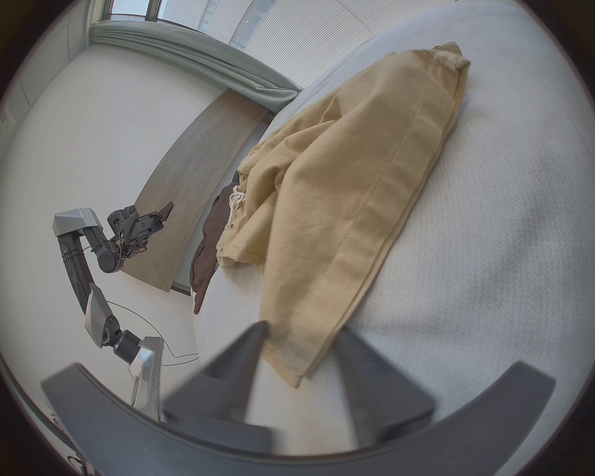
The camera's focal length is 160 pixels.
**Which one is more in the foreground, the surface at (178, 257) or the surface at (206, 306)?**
surface at (206, 306)

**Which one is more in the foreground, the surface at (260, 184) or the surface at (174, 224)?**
surface at (260, 184)

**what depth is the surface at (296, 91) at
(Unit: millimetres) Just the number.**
881

